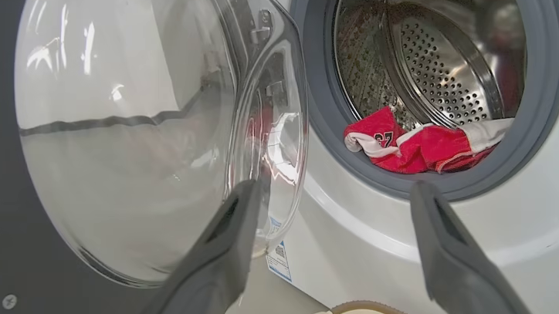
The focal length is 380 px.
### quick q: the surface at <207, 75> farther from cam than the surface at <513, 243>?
Nope.

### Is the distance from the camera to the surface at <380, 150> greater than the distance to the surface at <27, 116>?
Yep.

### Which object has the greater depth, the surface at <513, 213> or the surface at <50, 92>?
The surface at <513, 213>.

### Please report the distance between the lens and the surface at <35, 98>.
Roughly 8.1 in.

